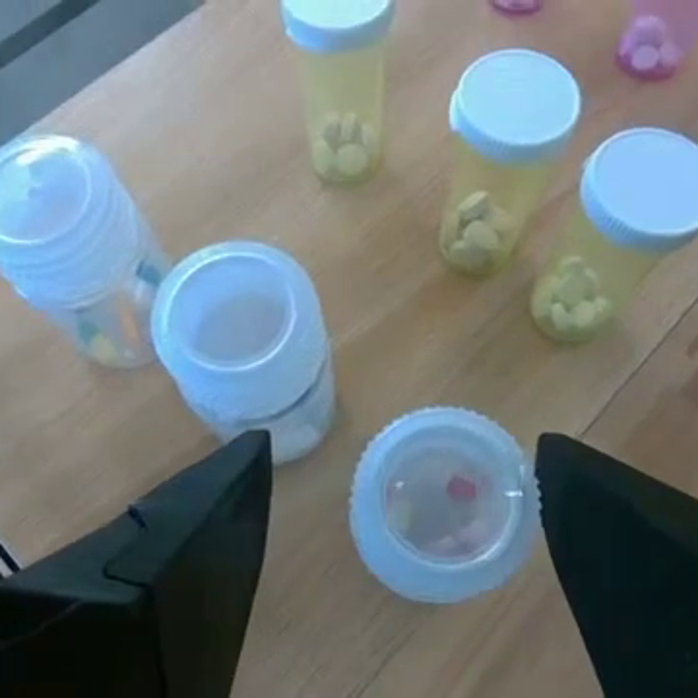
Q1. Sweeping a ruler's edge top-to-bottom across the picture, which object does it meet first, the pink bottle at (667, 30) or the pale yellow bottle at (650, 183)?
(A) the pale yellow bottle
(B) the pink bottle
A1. B

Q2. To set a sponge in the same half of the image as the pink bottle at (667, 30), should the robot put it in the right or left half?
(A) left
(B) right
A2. B

